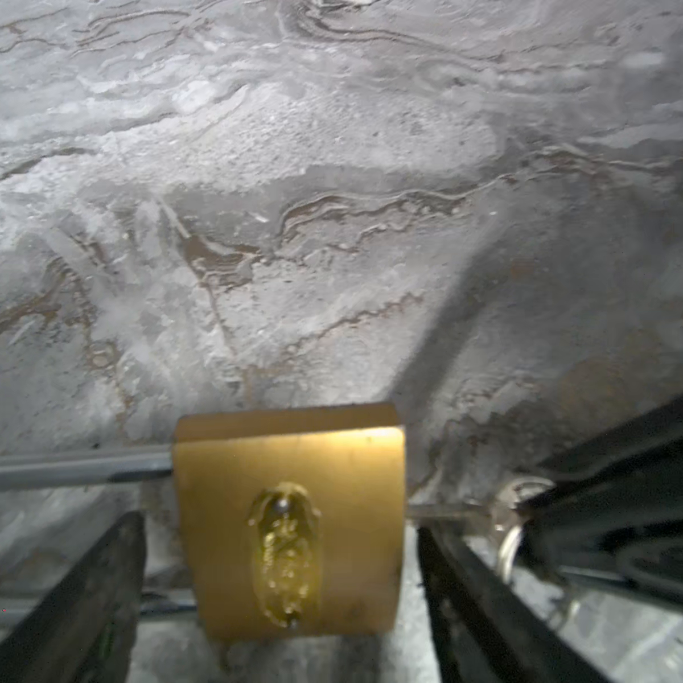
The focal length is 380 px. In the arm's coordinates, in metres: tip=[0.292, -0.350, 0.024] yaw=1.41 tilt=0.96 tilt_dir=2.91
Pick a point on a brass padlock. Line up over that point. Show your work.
Brass padlock: pixel (291, 494)
Where the gripper would land: (284, 540)
Offset right in the image ≈ -0.001 m
Offset up in the image ≈ 0.008 m
Image right, in the arm's axes = (cos(yaw), sin(yaw)) = (cos(1.41), sin(1.41)) = (0.160, 0.987)
Image up, in the arm's axes = (-sin(yaw), cos(yaw)) = (-0.987, 0.160)
Move = offset right * image right + offset up * image up = -0.001 * (0.160, 0.987) + 0.008 * (-0.987, 0.160) = (-0.008, 0.000) m
New position = tip + move = (0.292, -0.350) + (-0.008, 0.000) = (0.284, -0.350) m
Distance to move = sqrt((-0.008)^2 + 0.000^2) = 0.008 m
Lined up before moving (within 0.02 m)? 0.008 < 0.02, so yes
